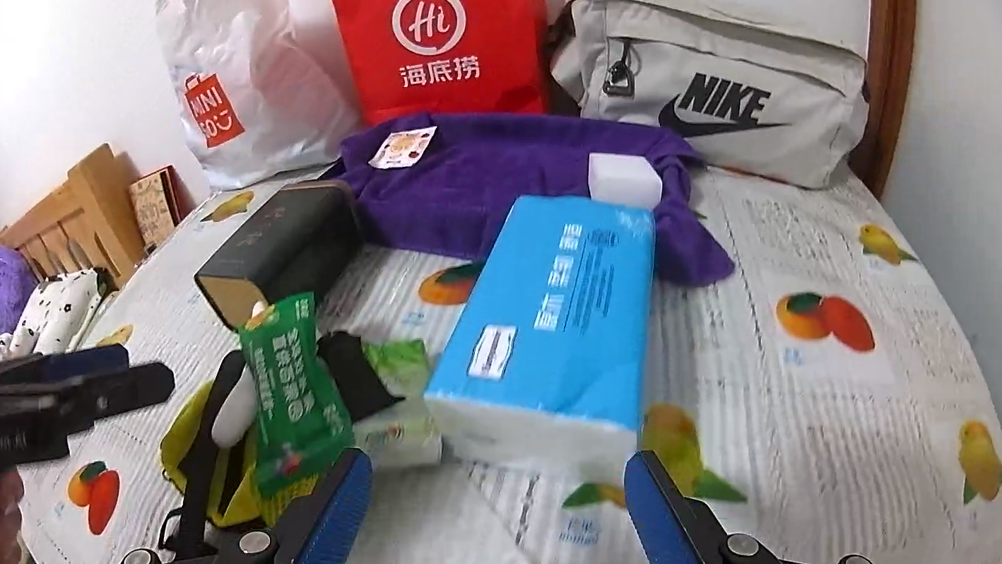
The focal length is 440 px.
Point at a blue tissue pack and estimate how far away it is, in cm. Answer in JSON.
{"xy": [538, 374], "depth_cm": 16.9}
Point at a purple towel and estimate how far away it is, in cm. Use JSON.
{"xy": [401, 208], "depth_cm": 31.5}
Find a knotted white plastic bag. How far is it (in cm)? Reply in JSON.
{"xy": [260, 109], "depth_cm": 39.5}
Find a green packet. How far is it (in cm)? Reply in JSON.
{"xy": [303, 418], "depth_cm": 18.8}
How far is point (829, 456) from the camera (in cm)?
17.7
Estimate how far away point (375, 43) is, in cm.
40.3
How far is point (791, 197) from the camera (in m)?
0.347
